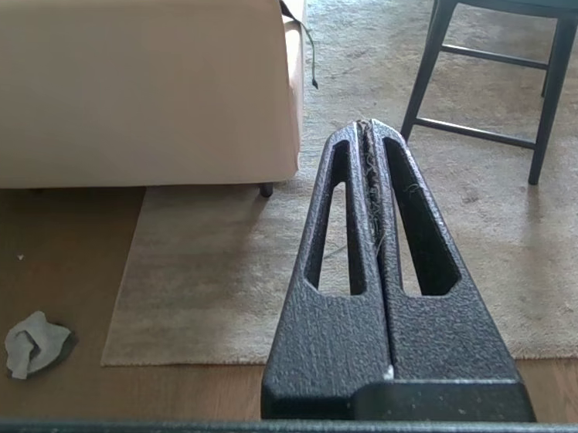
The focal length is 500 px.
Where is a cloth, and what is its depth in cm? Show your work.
Position in the image: (35, 342)
Edge pixels: (22, 320), (48, 367)
Apparent size = sqrt((48 - 22)^2 + (367 - 320)^2) = 54 px
True size: about 11.5 cm
Distance from the camera = focal length * true size / apparent size = 500 * 11.5 / 54 = 106.5 cm
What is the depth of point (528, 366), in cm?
104.5
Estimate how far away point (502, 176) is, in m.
1.353
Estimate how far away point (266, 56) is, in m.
0.908
